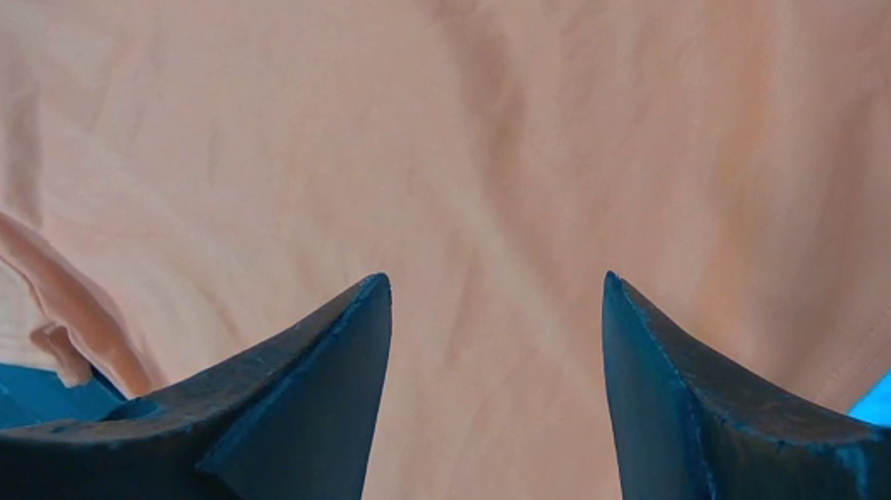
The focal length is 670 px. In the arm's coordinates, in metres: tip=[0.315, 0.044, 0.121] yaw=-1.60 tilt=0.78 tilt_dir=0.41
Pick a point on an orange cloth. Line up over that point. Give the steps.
Orange cloth: at (494, 56)
Going straight down, the gripper lands at: (622, 208)
Gap right in the picture ≈ -0.052 m
Gap up in the picture ≈ 0.057 m
Picture right, in the arm's axes = (cos(yaw), sin(yaw)) = (cos(-1.60), sin(-1.60)) = (-0.029, -1.000)
Picture up, in the arm's axes = (-sin(yaw), cos(yaw)) = (1.000, -0.029)
Move = gap right × picture right + gap up × picture up = -0.052 × (-0.029, -1.000) + 0.057 × (1.000, -0.029) = (0.059, 0.050) m
New position = tip + move = (0.315, 0.044) + (0.059, 0.050) = (0.374, 0.094) m
Length of the move = √(0.059² + 0.050²) = 0.077 m
Lined up before moving (within 0.02 m)? 0.077 ≥ 0.02, so no
